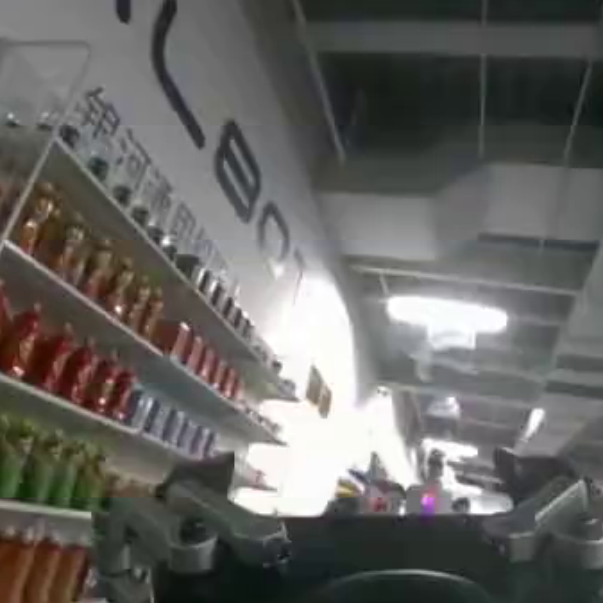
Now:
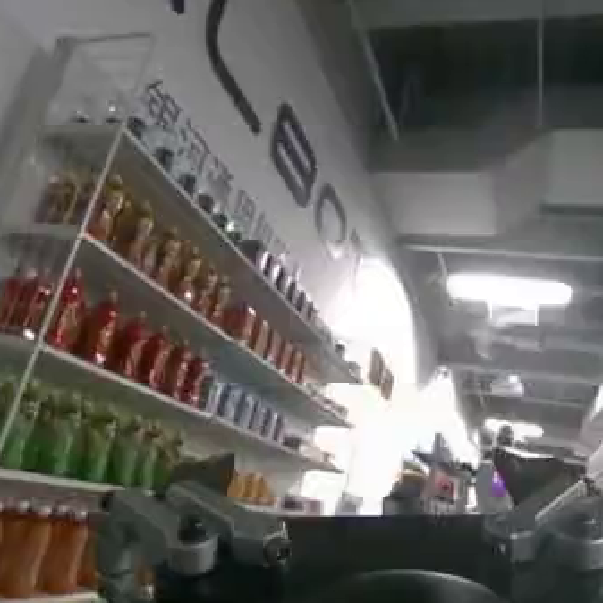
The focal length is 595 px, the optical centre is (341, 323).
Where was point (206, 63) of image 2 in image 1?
[151, 75]
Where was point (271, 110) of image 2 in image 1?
[216, 125]
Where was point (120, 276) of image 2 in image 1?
[45, 286]
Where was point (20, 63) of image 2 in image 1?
out of view
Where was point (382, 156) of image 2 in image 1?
[328, 177]
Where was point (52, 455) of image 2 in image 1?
out of view
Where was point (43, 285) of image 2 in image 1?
out of view
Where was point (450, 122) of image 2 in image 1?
[395, 148]
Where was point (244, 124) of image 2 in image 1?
[188, 138]
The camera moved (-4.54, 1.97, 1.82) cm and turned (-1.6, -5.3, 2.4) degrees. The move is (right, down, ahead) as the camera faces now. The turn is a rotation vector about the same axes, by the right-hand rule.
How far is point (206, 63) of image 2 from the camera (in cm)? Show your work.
In image 1: (151, 75)
Lens distortion: small
Without the rotation = (151, 75) rotated by (1.6, 5.3, -2.4) degrees = (198, 69)
Parallax in x = 198 - 206 = -8 px, too small to triangulate
Depth ≈ 275.5 cm
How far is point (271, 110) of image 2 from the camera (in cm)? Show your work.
In image 1: (216, 125)
Lens distortion: small
Without the rotation = (216, 125) rotated by (1.6, 5.3, -2.4) degrees = (263, 114)
Parallax in x = 263 - 271 = -8 px, too small to triangulate
Depth ≈ 341.6 cm
